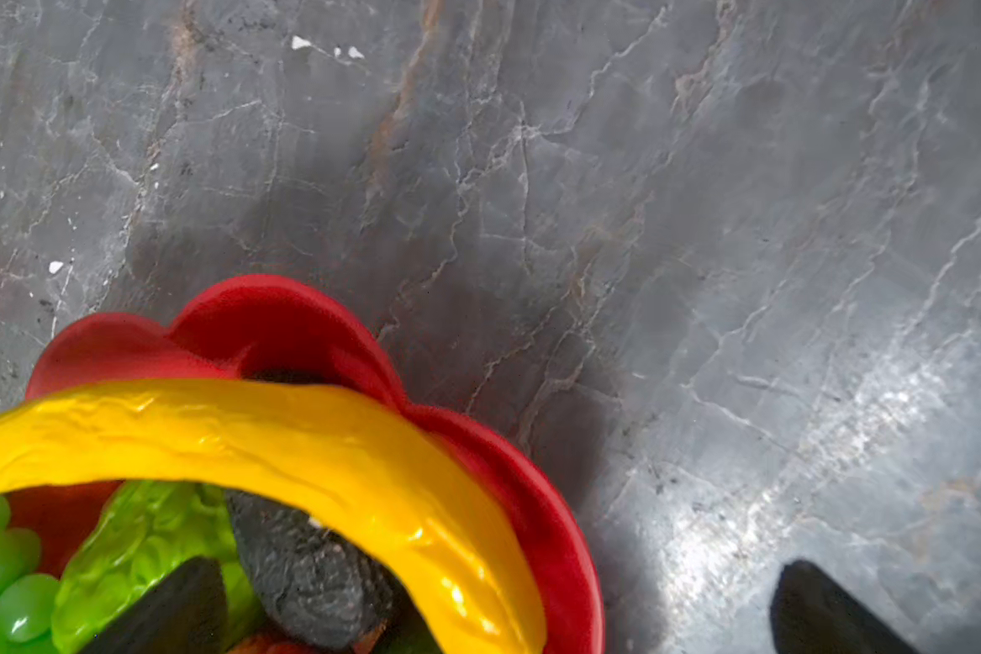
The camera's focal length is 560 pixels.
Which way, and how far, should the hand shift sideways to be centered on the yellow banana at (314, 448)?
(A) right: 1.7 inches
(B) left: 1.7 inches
(B) left: 1.7 inches

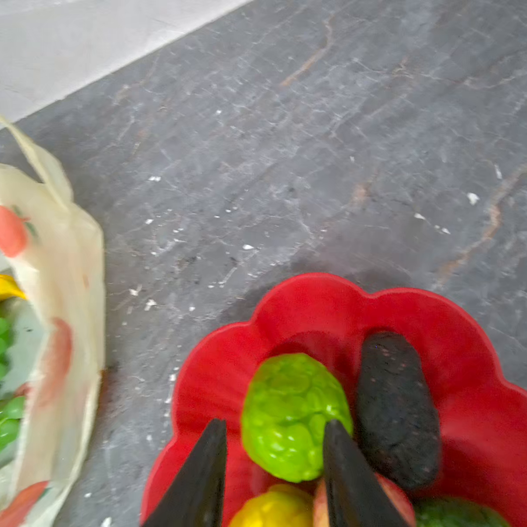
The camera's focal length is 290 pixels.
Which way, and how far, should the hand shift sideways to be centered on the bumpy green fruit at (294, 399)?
right: 0.5 inches

